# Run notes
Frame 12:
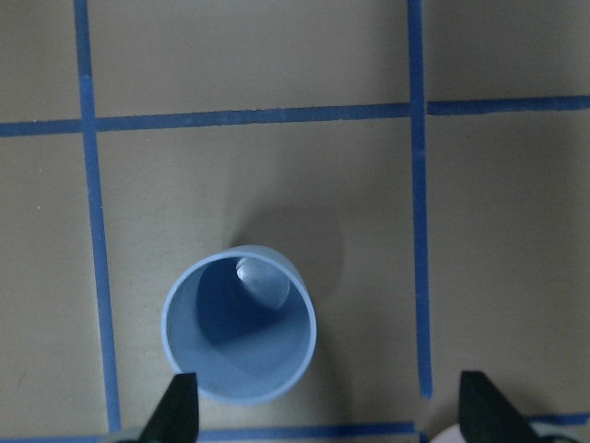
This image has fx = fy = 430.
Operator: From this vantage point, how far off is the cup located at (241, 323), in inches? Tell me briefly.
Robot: Depth: 12.0 inches.
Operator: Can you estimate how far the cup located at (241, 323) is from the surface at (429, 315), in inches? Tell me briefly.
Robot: Best guess: 5.5 inches.
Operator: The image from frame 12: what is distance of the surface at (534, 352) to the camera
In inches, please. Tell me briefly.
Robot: About 12.7 inches from the camera.
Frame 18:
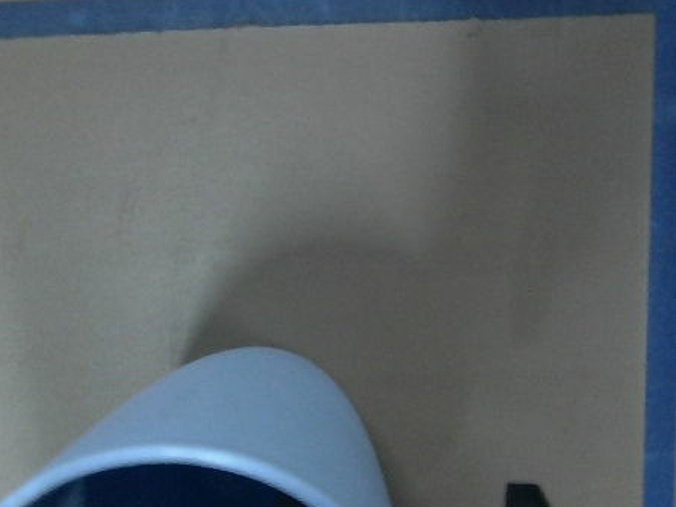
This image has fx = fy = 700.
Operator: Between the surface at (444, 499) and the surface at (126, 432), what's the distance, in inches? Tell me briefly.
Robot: Close to 4.9 inches.
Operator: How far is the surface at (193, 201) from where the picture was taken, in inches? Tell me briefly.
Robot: 8.0 inches, roughly.
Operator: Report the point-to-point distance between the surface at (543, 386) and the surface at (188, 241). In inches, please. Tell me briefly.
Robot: It comes to 4.5 inches.
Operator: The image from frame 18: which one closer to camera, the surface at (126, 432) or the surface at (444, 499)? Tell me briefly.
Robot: The nearer one is the surface at (126, 432).
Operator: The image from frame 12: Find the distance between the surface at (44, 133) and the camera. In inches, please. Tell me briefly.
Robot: Roughly 12.2 inches.
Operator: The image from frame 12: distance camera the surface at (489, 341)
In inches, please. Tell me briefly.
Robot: About 12.7 inches.
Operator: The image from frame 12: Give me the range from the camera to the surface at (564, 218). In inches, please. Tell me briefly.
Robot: 12.3 inches from the camera.
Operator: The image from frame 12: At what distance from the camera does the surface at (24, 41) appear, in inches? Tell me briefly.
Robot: 12.0 inches, roughly.
